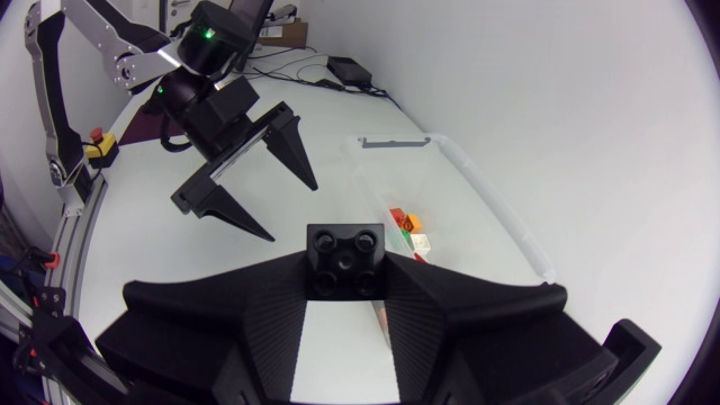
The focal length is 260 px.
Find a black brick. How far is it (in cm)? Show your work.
Location: (347, 250)
Edges: (345, 224), (346, 300)
Span in the image = √((346 - 345)² + (300 - 224)²) = 76 px
True span ≈ 3.0 cm
Depth = focal length · true span / span in the image = 260 · 3.0 / 76 = 10.3 cm
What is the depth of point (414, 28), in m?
0.728
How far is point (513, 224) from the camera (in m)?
0.280
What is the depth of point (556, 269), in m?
0.401
